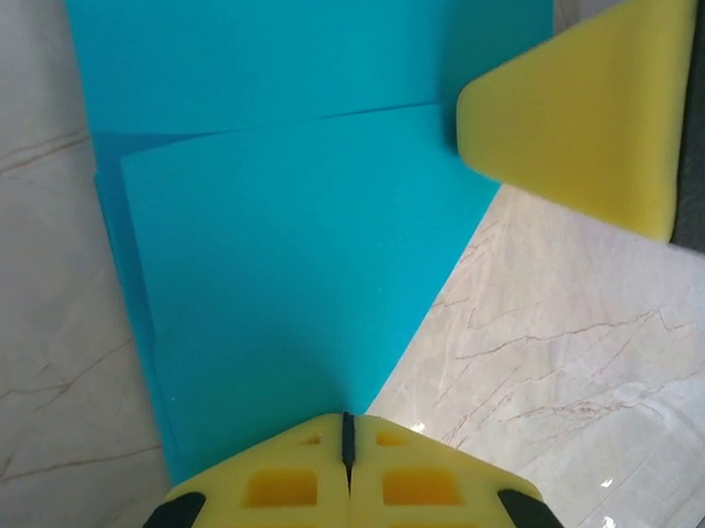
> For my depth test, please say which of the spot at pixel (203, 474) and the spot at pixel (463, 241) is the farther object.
The spot at pixel (463, 241).
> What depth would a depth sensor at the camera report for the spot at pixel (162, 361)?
7.0 centimeters.
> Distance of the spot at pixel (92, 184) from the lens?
6.1 centimeters.
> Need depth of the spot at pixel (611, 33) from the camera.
6.2 centimeters.
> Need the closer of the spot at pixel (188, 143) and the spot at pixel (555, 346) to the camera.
The spot at pixel (188, 143).
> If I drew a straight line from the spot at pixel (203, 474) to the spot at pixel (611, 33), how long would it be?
8.4 centimeters.
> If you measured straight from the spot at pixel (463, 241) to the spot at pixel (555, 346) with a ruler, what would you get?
5.5 centimeters.
